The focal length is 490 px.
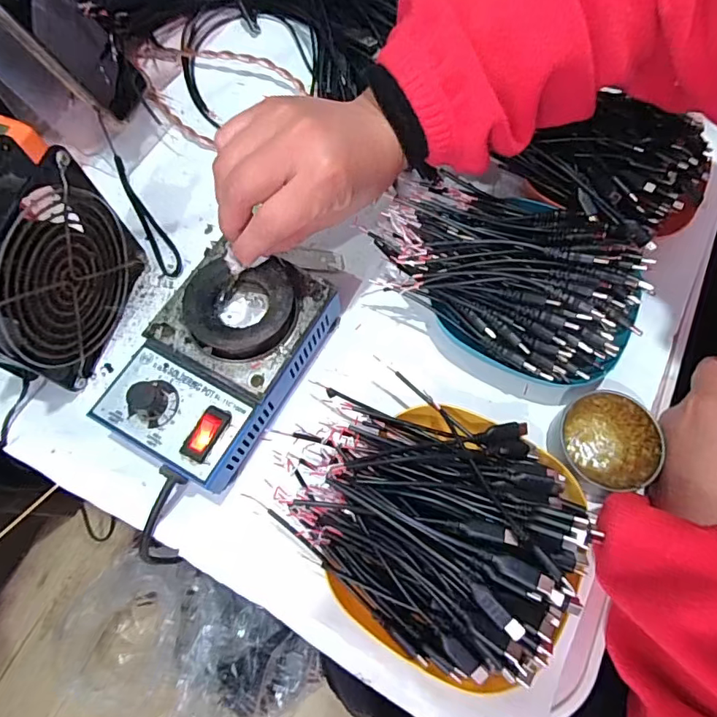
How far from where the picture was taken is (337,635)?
0.300m

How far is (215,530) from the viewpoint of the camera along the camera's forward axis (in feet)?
1.053

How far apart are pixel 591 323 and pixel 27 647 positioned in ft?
2.884

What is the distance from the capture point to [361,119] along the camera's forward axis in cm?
28.3

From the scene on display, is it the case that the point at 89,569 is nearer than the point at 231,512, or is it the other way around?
the point at 231,512

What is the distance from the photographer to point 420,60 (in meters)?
0.278

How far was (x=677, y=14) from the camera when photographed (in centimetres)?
24.9

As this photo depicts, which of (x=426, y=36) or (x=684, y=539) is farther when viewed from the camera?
(x=426, y=36)

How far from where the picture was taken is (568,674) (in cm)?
29.0

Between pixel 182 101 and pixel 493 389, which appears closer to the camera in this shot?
pixel 493 389

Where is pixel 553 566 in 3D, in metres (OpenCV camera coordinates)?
(0.094, 0.100, 0.238)

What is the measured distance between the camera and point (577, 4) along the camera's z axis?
25.8cm

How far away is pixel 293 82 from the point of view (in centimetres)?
44.6

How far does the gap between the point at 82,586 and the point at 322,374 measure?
682mm

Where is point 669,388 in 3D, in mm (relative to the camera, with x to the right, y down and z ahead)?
(222, 22, 343)

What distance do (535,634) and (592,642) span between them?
9.8 centimetres

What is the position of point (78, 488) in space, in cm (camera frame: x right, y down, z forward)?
(-18.1, 8.3, 33.1)

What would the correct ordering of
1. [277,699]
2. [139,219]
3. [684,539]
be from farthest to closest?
[277,699], [139,219], [684,539]

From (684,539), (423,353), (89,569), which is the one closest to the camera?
(684,539)

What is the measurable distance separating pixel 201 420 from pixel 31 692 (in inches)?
28.13

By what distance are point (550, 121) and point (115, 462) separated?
1.224 ft

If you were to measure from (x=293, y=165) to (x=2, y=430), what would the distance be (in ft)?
0.896

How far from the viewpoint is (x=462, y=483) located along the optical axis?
0.911 feet
